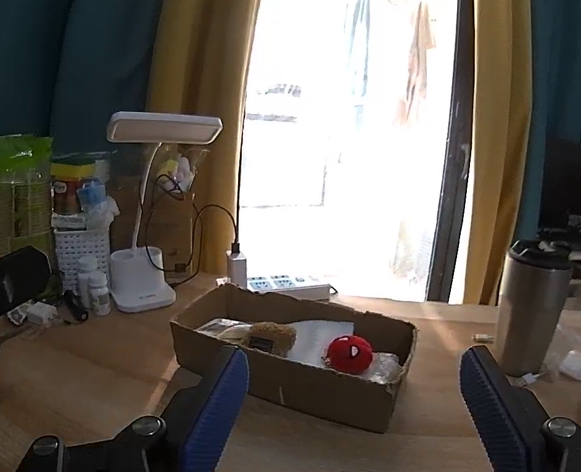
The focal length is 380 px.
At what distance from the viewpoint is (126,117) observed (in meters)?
0.40

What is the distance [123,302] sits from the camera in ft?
1.82

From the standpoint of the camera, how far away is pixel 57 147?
2.299 feet

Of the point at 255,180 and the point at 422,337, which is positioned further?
the point at 255,180

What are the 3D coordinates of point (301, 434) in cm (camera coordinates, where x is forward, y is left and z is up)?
(32.7, -0.5, -18.7)

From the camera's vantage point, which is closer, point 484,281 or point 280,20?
point 484,281

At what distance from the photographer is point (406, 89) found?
1558 millimetres

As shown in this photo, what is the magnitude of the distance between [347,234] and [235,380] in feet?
4.75

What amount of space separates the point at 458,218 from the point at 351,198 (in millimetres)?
430

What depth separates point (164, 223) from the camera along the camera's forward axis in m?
0.67

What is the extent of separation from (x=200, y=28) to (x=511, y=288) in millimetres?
759

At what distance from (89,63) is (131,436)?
84.4 centimetres

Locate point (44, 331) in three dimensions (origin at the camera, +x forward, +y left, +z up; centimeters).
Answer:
(46.2, 36.8, -13.1)

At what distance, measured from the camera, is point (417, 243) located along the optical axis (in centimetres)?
145.1

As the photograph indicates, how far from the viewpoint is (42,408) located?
31.5 centimetres

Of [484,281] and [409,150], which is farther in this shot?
[409,150]

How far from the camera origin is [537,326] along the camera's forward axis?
365 millimetres

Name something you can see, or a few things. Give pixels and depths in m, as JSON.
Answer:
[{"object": "brown plush toy", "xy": [270, 337], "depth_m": 0.394}, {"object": "white desk lamp", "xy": [144, 272], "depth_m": 0.590}, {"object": "red plush ball", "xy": [351, 353], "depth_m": 0.365}, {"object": "shallow cardboard box", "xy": [298, 389], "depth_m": 0.346}, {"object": "steel tumbler", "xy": [535, 309], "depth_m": 0.362}]
